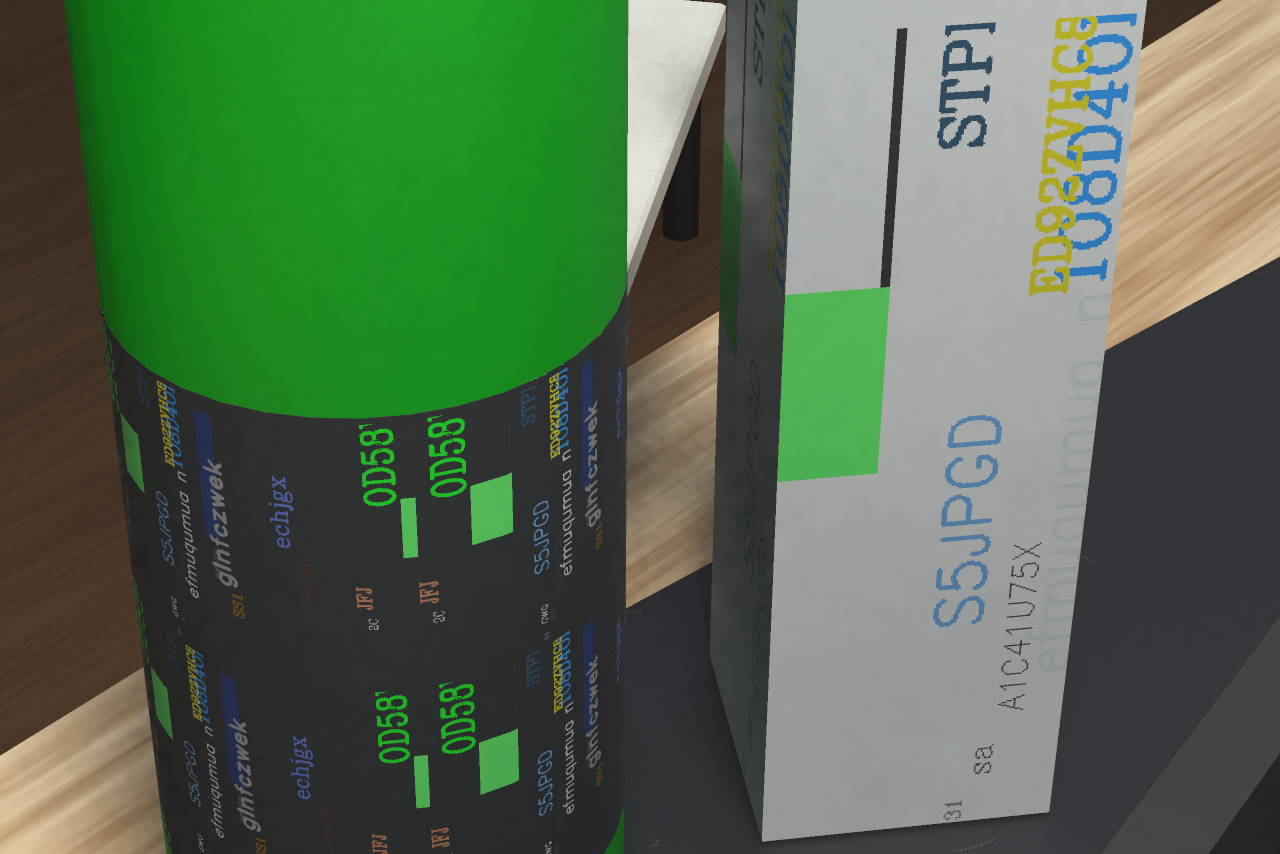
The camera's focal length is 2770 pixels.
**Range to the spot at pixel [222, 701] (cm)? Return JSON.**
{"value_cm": 47.0}

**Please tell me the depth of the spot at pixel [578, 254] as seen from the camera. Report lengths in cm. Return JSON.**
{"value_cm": 43.4}

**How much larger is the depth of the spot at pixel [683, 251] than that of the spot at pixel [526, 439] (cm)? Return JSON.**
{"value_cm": 168.9}

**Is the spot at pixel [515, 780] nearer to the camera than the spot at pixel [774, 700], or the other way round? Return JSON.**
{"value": "spot at pixel [515, 780]"}

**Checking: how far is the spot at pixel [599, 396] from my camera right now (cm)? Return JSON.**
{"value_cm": 45.5}

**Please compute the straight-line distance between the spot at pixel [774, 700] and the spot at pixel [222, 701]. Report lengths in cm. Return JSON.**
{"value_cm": 12.9}

